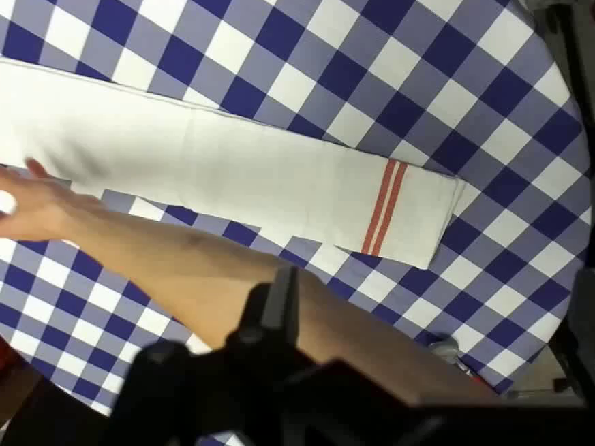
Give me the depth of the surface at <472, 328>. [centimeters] About 72.2 centimeters
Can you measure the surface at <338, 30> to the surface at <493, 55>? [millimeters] About 171 millimeters
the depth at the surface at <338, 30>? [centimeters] About 54.4 centimeters
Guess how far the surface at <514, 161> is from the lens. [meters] About 0.586 meters
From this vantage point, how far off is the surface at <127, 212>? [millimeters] About 702 millimeters
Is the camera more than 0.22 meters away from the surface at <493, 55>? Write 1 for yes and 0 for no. 1
